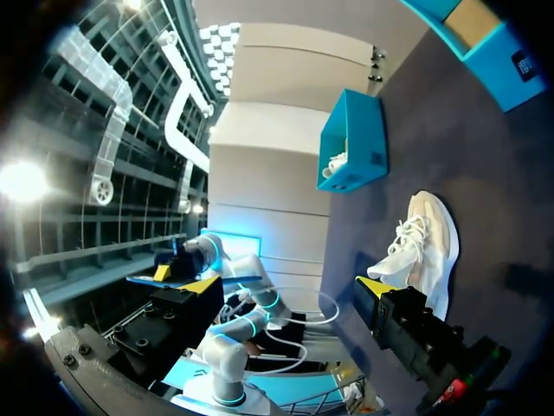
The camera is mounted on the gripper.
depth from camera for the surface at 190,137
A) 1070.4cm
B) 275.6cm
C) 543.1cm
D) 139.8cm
C
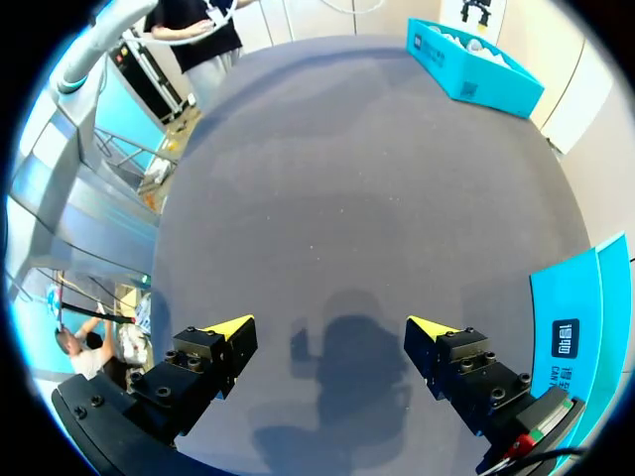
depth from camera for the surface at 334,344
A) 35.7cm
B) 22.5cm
B
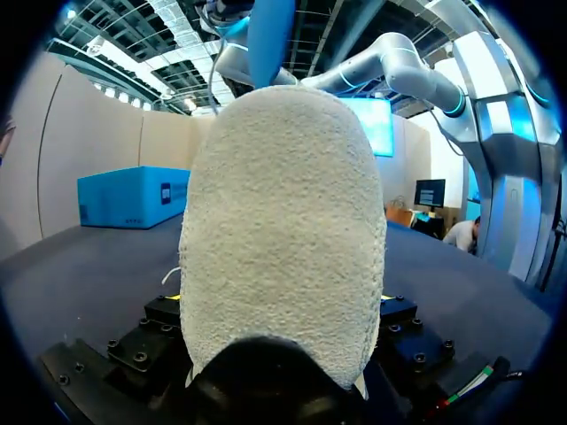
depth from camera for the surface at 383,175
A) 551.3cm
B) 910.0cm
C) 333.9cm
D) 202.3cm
D
